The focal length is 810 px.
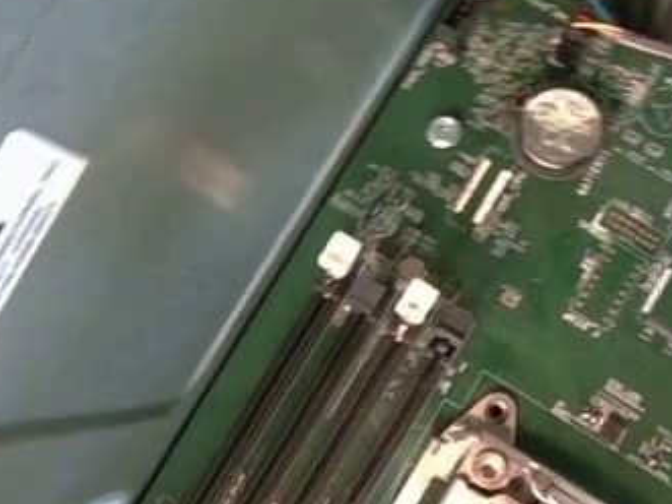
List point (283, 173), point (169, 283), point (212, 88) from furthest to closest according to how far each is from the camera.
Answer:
point (283, 173) > point (169, 283) > point (212, 88)

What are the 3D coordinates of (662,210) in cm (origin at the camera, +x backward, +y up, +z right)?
(-19.1, 1.1, 8.0)

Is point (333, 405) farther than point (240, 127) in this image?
Yes

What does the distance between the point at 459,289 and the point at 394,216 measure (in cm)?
2.4

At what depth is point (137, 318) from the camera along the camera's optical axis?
0.479ft

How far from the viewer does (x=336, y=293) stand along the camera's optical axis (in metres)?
0.193

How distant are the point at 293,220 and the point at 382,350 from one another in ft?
0.124

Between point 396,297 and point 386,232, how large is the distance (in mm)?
20

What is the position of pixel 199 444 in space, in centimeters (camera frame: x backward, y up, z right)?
(-20.0, -4.7, -3.3)

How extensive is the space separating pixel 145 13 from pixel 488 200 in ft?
0.380

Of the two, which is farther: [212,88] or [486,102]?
[486,102]

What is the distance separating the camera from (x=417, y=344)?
187 mm

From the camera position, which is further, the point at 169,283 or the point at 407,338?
the point at 407,338

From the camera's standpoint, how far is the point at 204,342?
188mm

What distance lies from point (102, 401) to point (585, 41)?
0.453 feet

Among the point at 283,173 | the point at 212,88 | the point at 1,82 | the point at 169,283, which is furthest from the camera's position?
the point at 283,173

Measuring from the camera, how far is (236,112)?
137 millimetres

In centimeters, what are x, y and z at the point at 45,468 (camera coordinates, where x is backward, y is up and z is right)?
(-14.4, -3.8, -5.1)

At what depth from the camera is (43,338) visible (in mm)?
119

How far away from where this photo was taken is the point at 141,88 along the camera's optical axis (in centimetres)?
10.7

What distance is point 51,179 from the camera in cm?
10.0

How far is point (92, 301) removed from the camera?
4.97 inches

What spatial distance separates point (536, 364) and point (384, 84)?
0.078m
